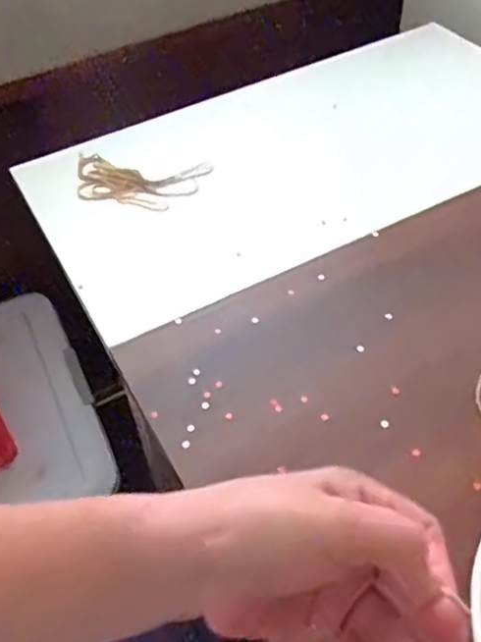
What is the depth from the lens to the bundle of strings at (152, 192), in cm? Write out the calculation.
Edges: (78, 161), (213, 171)
True size across the view ≈ 14.0 cm
Apparent size = √((213 - 78)² + (171 - 161)²) = 135 px
Focal length ≈ 630 px
Distance = focal length × true size / apparent size = 630 × 14.0 / 135 = 65.3 cm
